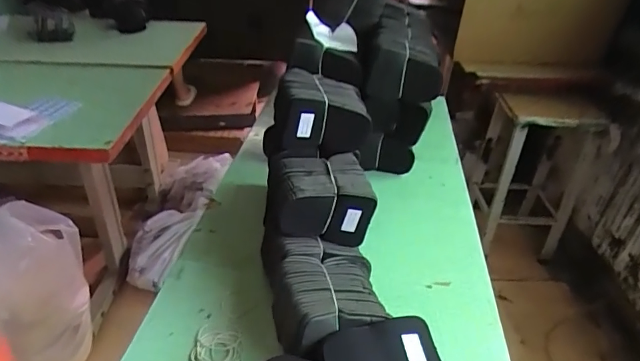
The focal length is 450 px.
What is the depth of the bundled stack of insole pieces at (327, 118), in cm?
74.2
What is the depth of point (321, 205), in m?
0.654
